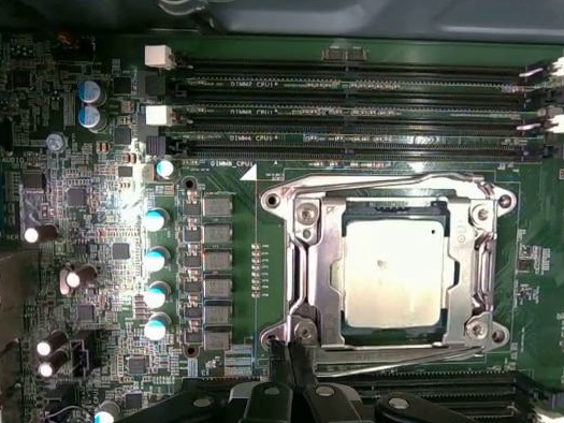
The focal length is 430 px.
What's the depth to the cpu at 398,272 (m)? 0.168 meters
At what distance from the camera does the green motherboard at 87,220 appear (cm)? 16.3 centimeters
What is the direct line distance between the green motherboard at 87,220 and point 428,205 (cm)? 13.4 centimeters
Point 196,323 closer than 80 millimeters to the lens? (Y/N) N
